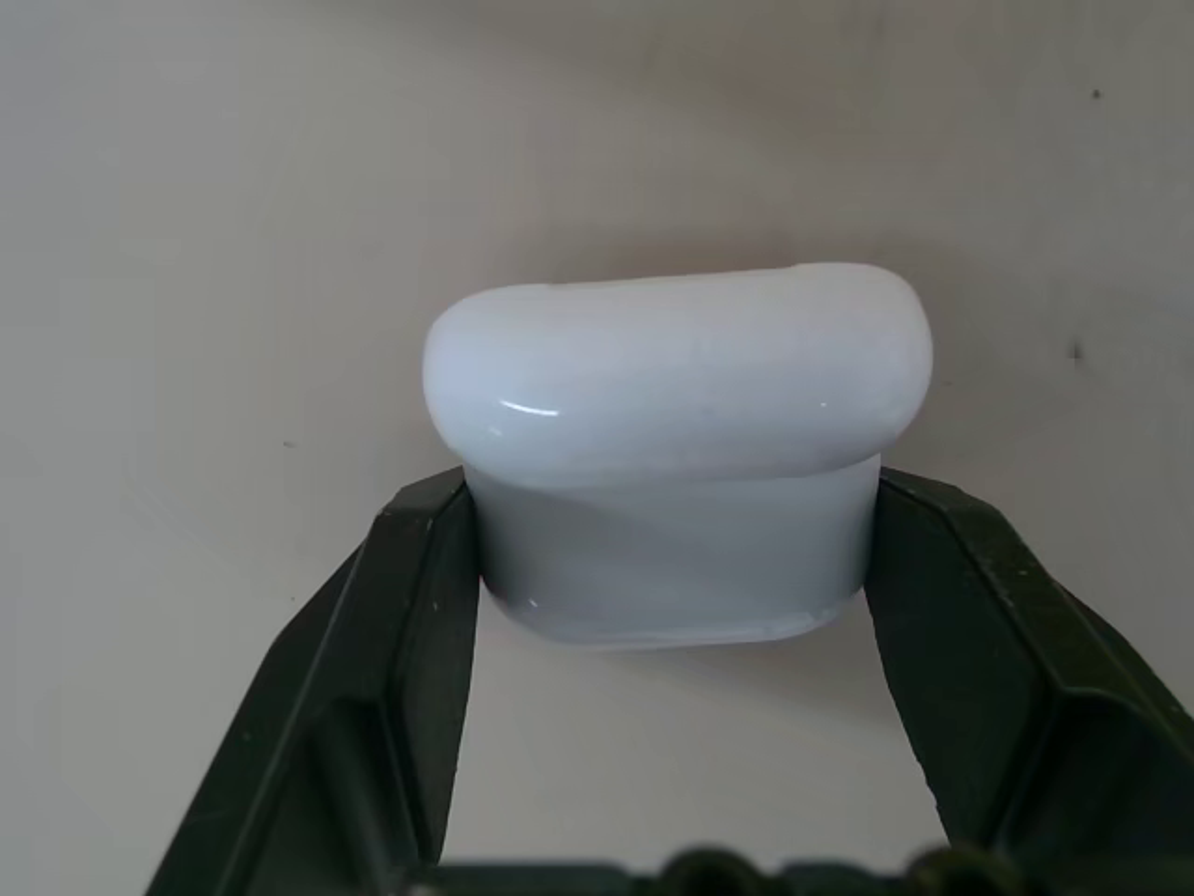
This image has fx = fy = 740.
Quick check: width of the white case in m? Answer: 0.047 m
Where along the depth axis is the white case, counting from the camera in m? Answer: 0.075 m
